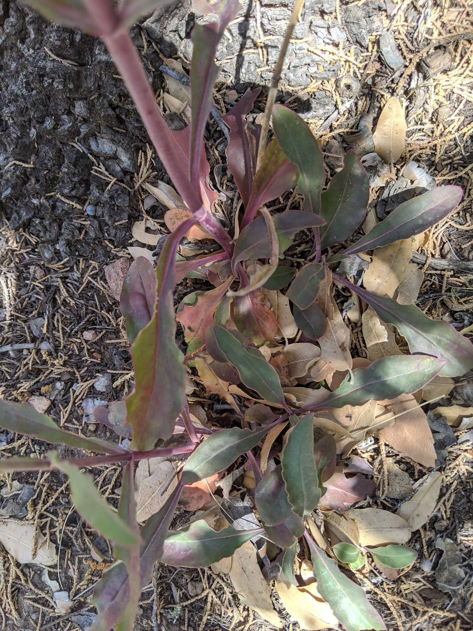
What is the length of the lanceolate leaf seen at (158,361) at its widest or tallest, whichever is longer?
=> 7.9 centimetres
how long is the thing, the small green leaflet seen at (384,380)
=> 6.1 centimetres
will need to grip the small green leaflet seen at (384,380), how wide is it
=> 1.8 centimetres
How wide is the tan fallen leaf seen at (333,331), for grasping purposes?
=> 1.6 centimetres
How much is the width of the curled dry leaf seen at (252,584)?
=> 1.5 centimetres
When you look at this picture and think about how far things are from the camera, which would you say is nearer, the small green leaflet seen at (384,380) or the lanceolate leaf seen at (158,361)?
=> The lanceolate leaf
